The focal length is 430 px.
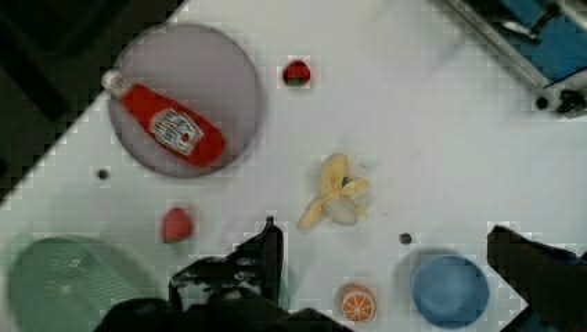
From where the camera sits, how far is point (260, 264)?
122 mm

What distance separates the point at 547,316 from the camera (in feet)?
0.425

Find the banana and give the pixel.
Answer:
(335, 198)

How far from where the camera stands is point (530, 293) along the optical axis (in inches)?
5.42

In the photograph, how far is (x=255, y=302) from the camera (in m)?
0.100

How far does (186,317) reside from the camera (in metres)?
0.100

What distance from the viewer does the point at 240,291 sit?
4.05 inches

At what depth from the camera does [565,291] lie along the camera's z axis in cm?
12.1
